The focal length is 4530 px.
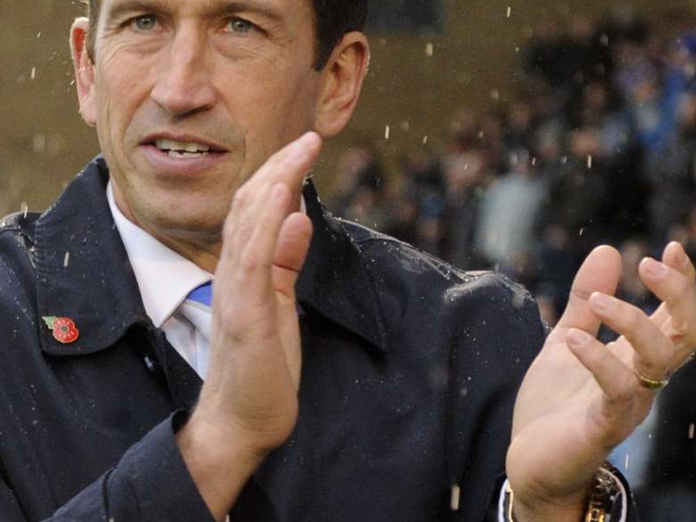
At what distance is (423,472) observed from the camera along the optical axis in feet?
13.8

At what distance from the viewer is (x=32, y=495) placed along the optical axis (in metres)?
4.08

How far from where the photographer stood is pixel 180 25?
14.1 ft

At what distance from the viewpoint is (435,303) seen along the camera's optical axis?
450 centimetres

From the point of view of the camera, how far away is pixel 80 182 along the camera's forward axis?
14.8 feet

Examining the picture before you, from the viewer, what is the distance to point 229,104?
433 centimetres

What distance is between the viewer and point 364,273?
4429 millimetres

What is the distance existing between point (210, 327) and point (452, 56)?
135ft

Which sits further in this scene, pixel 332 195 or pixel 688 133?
pixel 332 195

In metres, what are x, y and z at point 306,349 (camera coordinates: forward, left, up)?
(4.29, 0.04, -0.08)

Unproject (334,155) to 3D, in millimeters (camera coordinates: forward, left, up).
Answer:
(42411, 125, 989)

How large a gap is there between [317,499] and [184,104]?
414mm

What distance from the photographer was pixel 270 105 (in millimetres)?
4362

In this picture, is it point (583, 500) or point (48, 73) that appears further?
point (48, 73)

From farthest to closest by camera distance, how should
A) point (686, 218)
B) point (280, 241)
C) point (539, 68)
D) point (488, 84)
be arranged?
point (488, 84)
point (539, 68)
point (686, 218)
point (280, 241)

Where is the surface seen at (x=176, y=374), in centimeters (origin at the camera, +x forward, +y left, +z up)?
(420, 16, -10)

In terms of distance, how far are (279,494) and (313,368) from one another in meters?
0.21

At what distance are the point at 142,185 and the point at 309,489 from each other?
1.31 feet

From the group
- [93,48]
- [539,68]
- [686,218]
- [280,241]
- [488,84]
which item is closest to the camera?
[280,241]

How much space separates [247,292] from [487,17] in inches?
1642

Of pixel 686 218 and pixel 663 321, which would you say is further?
pixel 686 218

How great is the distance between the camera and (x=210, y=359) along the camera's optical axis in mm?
3755

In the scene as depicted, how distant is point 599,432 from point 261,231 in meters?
0.39
